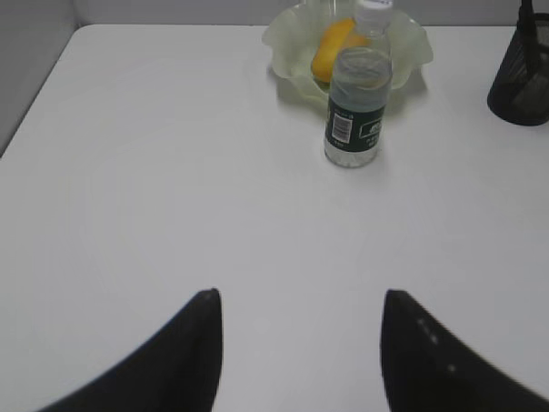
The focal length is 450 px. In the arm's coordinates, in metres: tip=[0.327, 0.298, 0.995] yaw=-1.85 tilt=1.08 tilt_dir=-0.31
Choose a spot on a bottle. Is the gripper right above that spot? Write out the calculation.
Bottle: pixel (357, 96)
Spot straight below the gripper: below the image
Offset right in the image ≈ 0.065 m
Offset up in the image ≈ 0.297 m
Image right, in the arm's axes = (cos(yaw), sin(yaw)) = (cos(-1.85), sin(-1.85)) = (-0.276, -0.961)
Image up, in the arm's axes = (-sin(yaw), cos(yaw)) = (0.961, -0.276)
Move = offset right * image right + offset up * image up = 0.065 * (-0.276, -0.961) + 0.297 * (0.961, -0.276) = (0.267, -0.144) m
New position = tip + move = (0.327, 0.298) + (0.267, -0.144) = (0.594, 0.154) m
Length of the move = sqrt(0.267^2 + (-0.144)^2) = 0.303 m
Lined up (within 0.02 m)? 0.303 >= 0.02, so no
